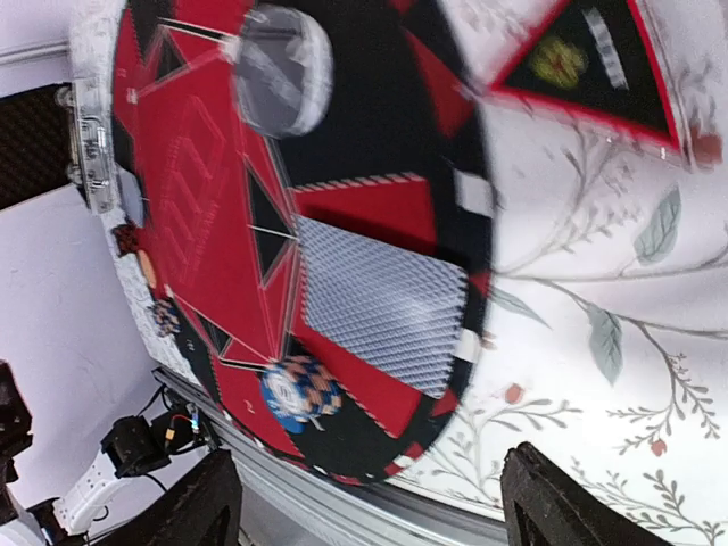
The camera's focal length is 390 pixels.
How far is point x=503, y=25 located from point x=283, y=257, in metres? Answer: That's roughly 0.156 meters.
Is point x=564, y=221 more remote from the camera than point x=190, y=393? Answer: no
Depth reading at point x=476, y=102, in metres? Answer: About 0.109 meters.
What's the depth of point x=643, y=265 in this frame, in metres? Answer: Somewhere near 0.092 meters.
Find the distance between point x=283, y=257 and the camera. I need it in metres. Answer: Point x=283, y=257 sits about 0.207 meters away.
Depth reading at point x=589, y=174, in metres? Answer: Its depth is about 0.095 meters.
